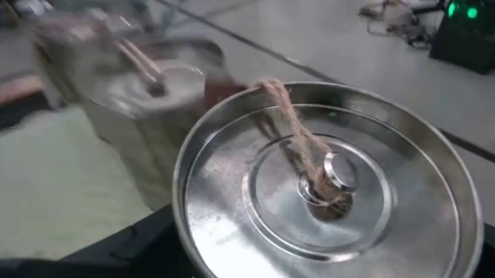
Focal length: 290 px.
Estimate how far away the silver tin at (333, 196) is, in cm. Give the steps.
True size ≈ 7.9 cm
Edges: (174, 198), (477, 196)
Size in pixels = √((477 - 174)² + (198 - 196)²) = 303 px
Distance = focal length × true size / size in pixels = 290 × 7.9 / 303 = 7.6 cm
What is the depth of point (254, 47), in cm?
271.6
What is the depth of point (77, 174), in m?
0.425
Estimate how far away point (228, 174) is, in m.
0.086
